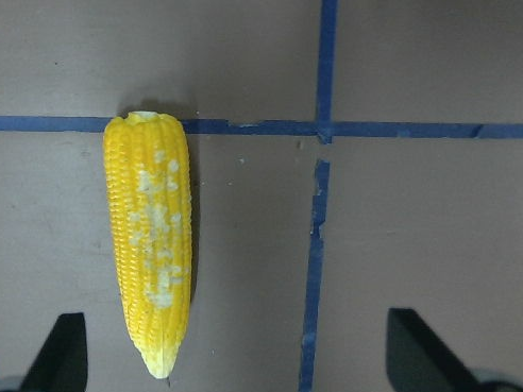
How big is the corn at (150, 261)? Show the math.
True size ≈ 18.0 cm
Edge pixels: (144, 111), (156, 377)
Apparent size = √((156 - 144)² + (377 - 111)²) = 266 px
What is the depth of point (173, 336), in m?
0.320
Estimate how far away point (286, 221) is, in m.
0.342
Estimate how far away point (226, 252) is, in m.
0.347
